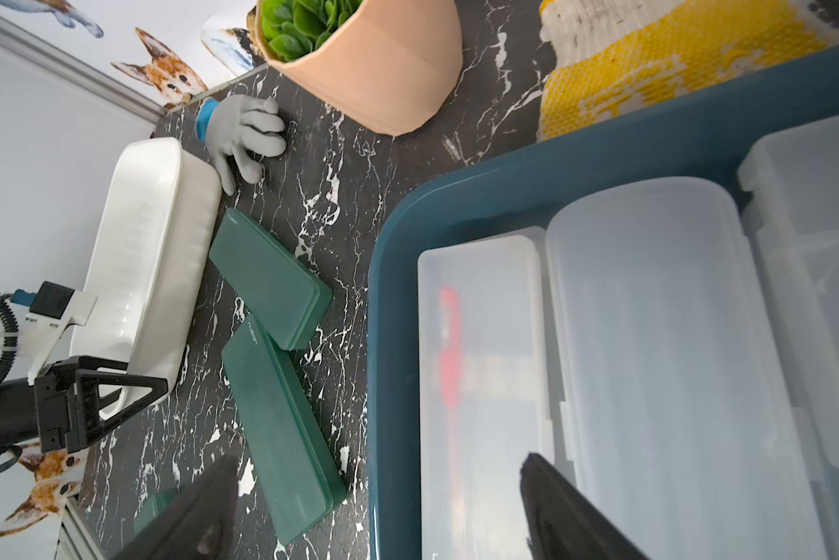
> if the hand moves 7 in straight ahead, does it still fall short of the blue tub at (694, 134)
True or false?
False
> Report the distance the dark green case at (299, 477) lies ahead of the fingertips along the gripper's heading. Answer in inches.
Approximately 4.9 in
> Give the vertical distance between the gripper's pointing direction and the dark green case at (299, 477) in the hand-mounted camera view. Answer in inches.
Down by 7.2 in
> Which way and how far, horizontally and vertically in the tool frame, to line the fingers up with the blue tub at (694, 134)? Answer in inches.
Right by 5.3 in / up by 3.0 in
